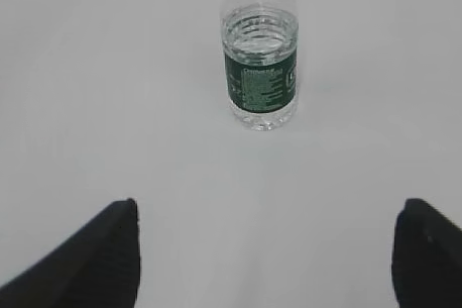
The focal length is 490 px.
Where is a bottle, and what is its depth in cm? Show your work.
Pixel: (258, 7)
Edges: (221, 24), (298, 24)
Size in pixels = 298 - 221 = 77 px
True size ~ 5.7 cm
Distance from the camera = focal length * true size / size in pixels = 490 * 5.7 / 77 = 36.3 cm
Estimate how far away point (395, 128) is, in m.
0.42
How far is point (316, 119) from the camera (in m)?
0.43
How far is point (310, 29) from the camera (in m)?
0.52
